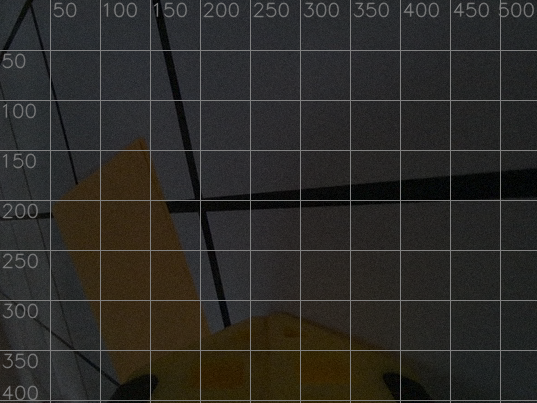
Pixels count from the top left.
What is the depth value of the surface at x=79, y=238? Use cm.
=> 18.8 centimeters
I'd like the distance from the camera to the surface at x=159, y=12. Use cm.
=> 9.8 centimeters
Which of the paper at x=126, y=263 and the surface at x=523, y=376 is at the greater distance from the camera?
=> The paper at x=126, y=263
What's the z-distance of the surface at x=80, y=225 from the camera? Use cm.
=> 18.2 centimeters
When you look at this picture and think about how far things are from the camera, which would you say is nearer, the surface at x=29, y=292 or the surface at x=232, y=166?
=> The surface at x=232, y=166
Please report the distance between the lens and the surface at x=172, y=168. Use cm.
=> 11.1 centimeters
